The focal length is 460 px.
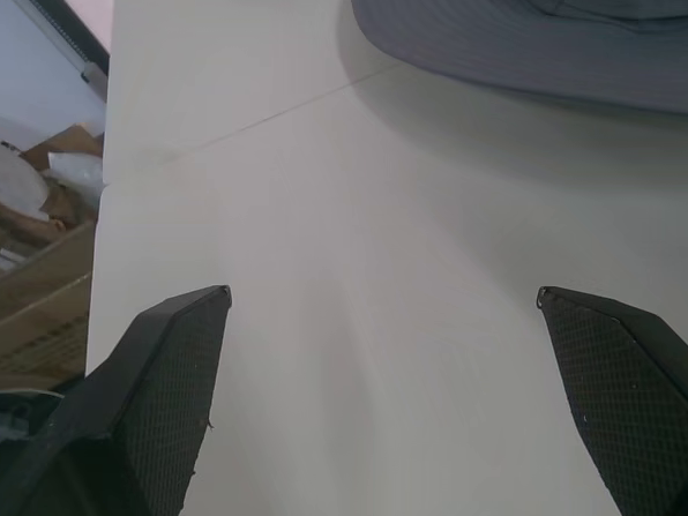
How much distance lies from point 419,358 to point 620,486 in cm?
11.3

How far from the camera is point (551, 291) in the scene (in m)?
0.098

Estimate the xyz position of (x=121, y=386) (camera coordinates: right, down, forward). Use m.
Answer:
(-0.030, 0.017, 0.060)

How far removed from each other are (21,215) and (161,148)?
0.737 meters

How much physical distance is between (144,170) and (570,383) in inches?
11.21

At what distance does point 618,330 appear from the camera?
7.4cm

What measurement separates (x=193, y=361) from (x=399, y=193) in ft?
0.554

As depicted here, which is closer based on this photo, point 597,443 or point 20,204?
point 597,443

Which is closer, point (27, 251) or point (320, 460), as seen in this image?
point (320, 460)

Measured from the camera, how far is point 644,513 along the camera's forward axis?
2.64 inches

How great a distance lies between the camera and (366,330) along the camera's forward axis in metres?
0.198

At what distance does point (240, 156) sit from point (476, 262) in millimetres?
158

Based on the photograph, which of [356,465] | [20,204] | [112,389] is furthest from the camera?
[20,204]

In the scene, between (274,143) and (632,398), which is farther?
(274,143)

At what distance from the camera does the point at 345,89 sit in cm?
28.0

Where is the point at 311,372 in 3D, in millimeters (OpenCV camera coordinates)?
(-14, 49, 194)

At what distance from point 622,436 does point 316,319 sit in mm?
146

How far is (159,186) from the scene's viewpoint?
0.937 ft

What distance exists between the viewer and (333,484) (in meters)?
0.167

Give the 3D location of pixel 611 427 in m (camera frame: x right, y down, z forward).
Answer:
(0.045, 0.029, 0.076)

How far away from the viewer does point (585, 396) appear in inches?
3.29

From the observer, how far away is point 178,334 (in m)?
0.073

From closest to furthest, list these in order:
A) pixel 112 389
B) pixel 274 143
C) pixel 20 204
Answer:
1. pixel 112 389
2. pixel 274 143
3. pixel 20 204
